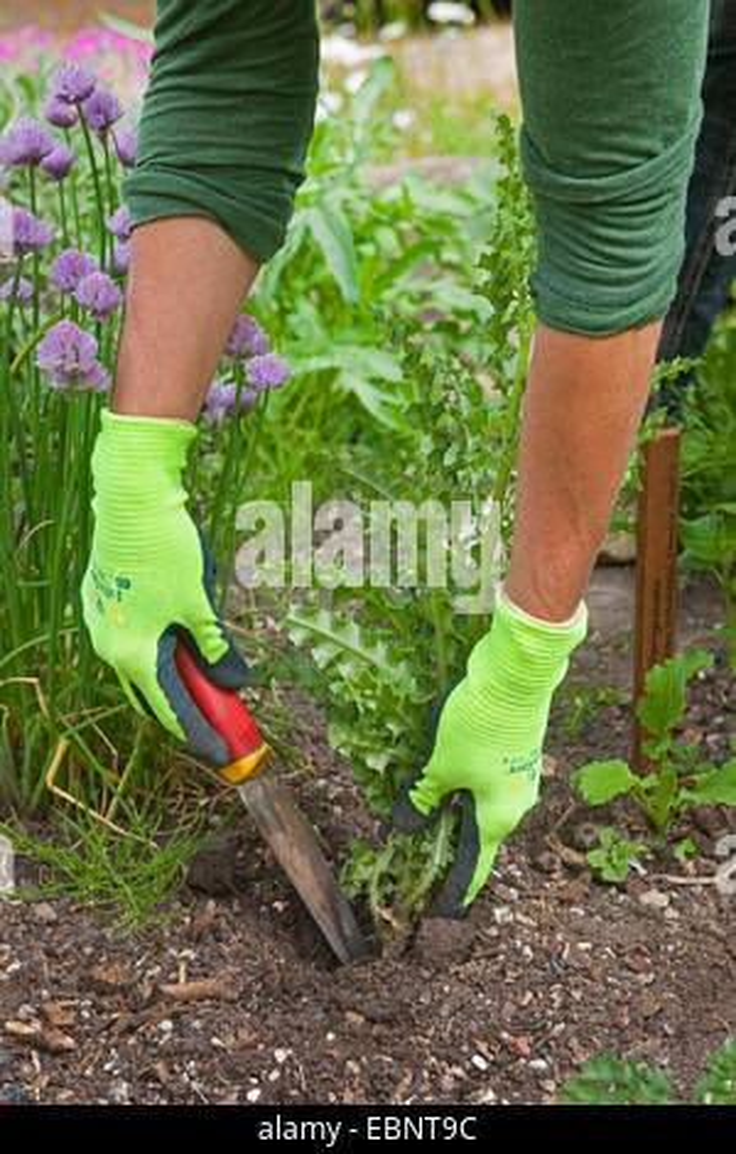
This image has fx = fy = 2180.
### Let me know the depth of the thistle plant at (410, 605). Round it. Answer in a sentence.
Its depth is about 4 feet.

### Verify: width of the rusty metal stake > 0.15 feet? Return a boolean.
False

